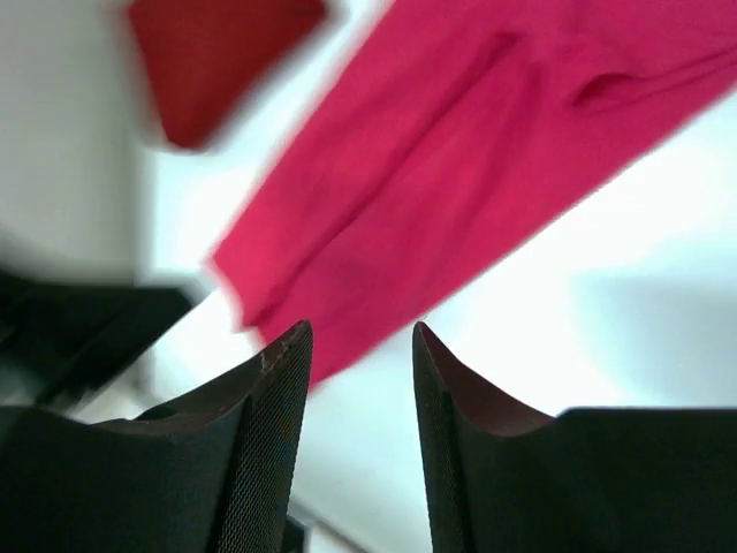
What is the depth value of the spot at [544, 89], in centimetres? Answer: around 28.6 cm
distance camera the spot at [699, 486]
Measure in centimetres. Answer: around 3.0 cm
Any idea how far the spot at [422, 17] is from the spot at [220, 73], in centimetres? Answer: around 20.0 cm
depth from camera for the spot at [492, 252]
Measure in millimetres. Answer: around 325 mm
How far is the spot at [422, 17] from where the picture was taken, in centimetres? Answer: around 32.8 cm
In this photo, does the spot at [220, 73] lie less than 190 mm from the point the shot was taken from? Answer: no
